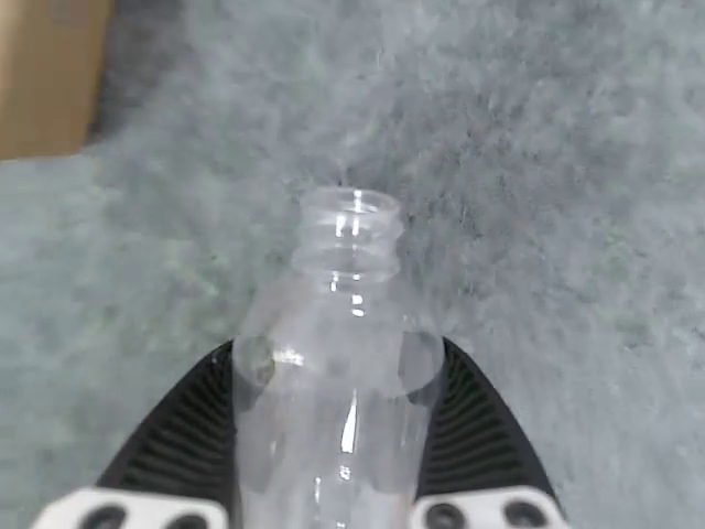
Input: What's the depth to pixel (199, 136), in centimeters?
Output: 16.4 cm from the camera.
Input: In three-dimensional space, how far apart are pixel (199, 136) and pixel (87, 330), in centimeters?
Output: 7.7 cm or so.
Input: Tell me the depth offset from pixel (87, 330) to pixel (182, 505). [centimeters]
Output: That's about -9.4 cm.
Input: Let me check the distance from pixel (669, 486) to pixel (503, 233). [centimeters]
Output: I'd say 14.4 cm.
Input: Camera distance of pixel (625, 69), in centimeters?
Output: It's about 18.0 cm away.
